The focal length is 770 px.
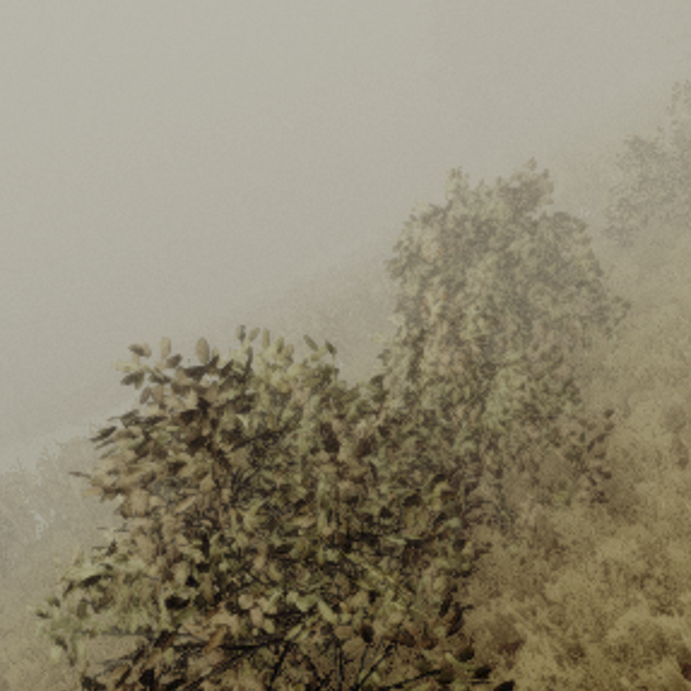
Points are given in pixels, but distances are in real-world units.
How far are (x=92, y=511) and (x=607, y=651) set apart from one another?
47.8 feet

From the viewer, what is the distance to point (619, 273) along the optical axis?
46.7ft

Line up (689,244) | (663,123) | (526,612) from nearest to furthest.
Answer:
1. (526,612)
2. (689,244)
3. (663,123)

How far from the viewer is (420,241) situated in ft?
36.9

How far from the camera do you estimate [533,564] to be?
7.66m

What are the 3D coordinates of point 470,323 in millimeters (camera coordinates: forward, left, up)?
(8610, -1388, 282)

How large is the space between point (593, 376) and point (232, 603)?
6.71 meters

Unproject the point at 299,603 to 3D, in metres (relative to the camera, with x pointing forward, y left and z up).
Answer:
(4.84, 0.28, -1.54)

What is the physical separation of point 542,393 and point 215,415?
375 cm

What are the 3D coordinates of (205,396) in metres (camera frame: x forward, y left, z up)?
(4.94, 0.89, -0.30)

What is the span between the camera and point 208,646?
5.21 meters

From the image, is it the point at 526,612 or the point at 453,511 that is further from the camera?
the point at 453,511

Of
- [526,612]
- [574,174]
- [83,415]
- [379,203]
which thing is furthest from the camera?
[379,203]

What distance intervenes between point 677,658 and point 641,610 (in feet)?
1.77

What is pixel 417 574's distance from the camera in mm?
7651

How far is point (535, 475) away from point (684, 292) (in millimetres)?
5067

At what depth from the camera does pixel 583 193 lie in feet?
75.8

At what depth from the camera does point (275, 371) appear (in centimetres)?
569

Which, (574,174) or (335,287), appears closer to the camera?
(574,174)

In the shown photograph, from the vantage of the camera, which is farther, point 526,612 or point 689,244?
point 689,244
